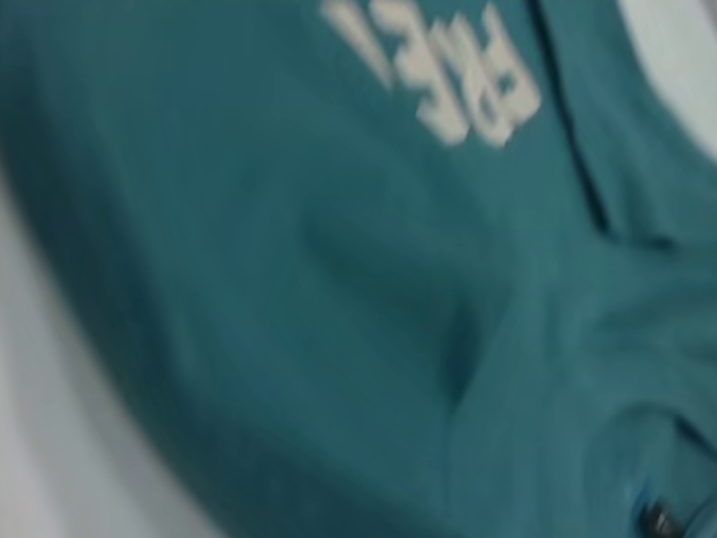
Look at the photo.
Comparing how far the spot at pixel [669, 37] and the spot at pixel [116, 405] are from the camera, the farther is the spot at pixel [669, 37].
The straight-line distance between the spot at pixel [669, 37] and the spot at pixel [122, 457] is 59.6 cm.
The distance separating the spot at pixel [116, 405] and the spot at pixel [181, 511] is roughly 2.4 cm.
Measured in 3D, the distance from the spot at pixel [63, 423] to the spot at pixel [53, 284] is 2.8 cm.
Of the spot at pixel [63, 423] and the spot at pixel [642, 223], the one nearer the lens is the spot at pixel [63, 423].
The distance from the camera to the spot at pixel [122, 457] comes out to 18.0 cm.
